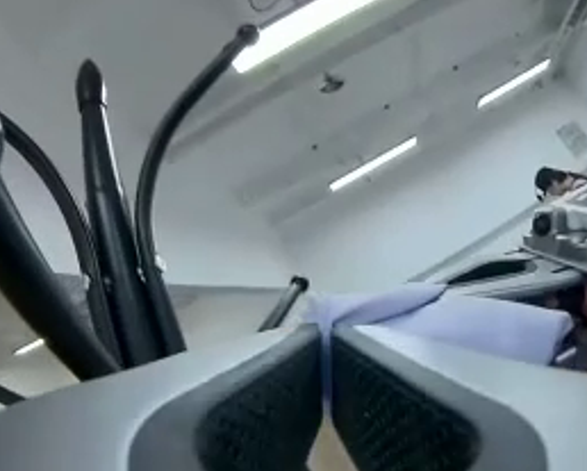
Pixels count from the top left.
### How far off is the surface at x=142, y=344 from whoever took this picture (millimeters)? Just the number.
206

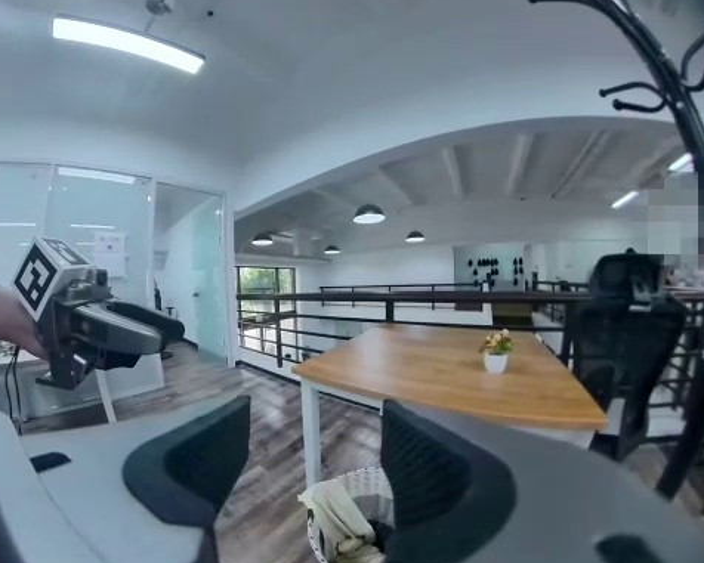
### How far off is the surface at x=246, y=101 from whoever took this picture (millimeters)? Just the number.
2177

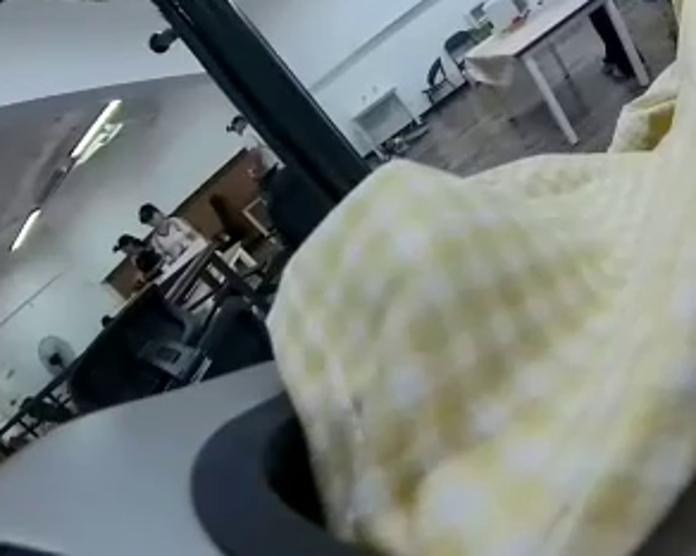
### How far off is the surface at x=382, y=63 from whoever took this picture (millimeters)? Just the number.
4355

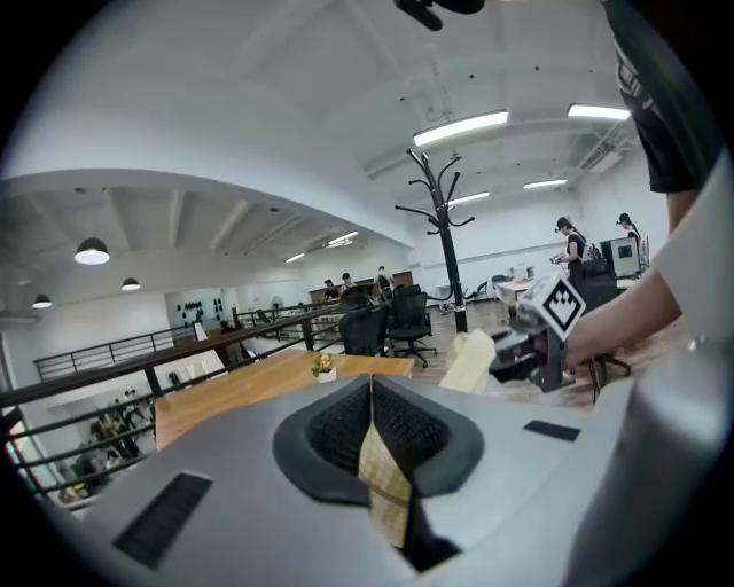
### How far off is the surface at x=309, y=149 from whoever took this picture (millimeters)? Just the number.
1847

